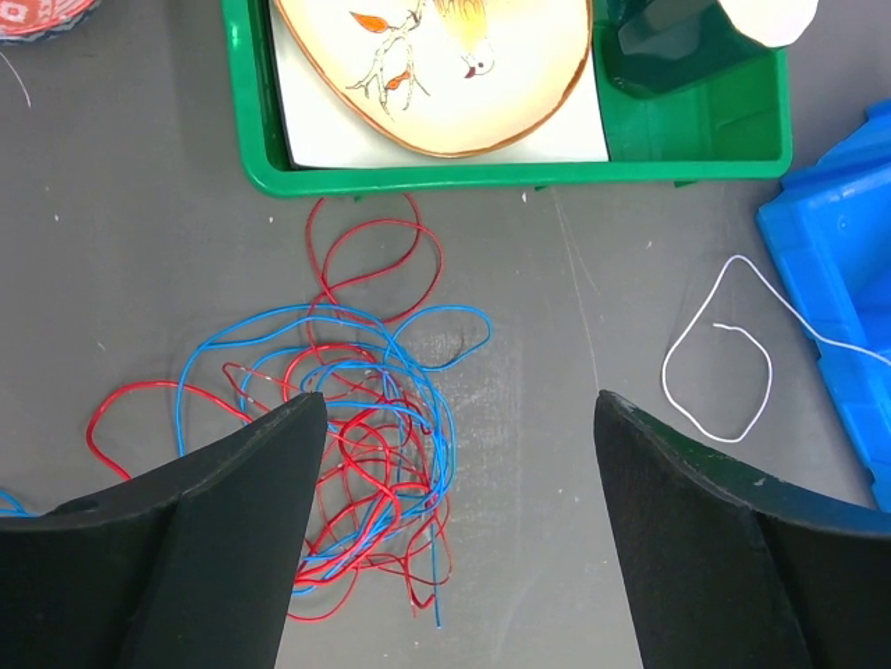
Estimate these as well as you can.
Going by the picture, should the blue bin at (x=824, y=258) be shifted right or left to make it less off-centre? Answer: left
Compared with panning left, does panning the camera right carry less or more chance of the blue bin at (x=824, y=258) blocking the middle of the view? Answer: more
